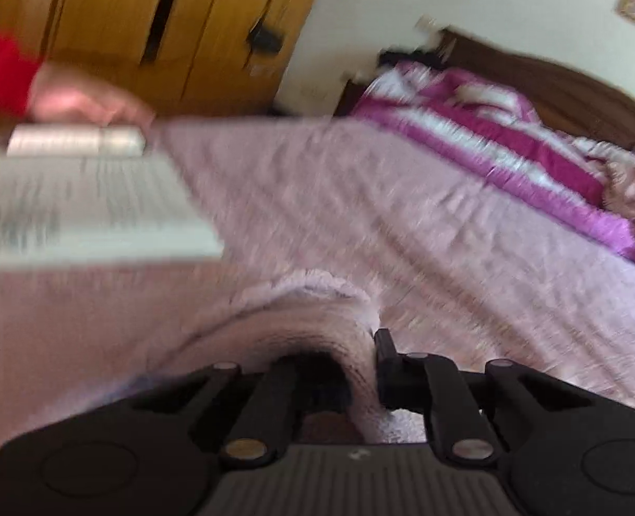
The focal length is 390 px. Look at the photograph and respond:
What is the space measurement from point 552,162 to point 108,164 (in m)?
1.519

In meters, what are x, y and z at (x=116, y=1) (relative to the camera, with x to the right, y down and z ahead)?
(-0.825, -0.976, 1.118)

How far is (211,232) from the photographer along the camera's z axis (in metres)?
0.249

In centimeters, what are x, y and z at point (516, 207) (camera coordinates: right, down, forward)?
(49.6, -12.4, 87.6)

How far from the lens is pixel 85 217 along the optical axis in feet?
0.725

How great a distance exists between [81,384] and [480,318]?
0.292 m

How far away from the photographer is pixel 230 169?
0.400 m

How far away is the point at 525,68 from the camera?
5.265 feet

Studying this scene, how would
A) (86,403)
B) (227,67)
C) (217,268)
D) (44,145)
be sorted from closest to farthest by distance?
1. (86,403)
2. (217,268)
3. (44,145)
4. (227,67)

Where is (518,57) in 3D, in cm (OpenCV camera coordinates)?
(101.8, -103.7, 160.7)

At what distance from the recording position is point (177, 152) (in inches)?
15.26

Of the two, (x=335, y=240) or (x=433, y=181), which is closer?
(x=335, y=240)

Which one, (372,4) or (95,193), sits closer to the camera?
(95,193)

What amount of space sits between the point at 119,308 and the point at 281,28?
2.381 metres

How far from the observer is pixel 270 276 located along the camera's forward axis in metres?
0.259

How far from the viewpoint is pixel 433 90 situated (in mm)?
1662

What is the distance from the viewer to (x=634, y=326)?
0.442 m

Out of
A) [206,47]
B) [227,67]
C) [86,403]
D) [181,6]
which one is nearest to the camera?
[86,403]

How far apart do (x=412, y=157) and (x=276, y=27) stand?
1.675m

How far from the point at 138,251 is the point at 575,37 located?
2.209 m

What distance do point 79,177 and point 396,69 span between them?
1.803 m

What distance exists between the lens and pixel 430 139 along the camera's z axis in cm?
112.5
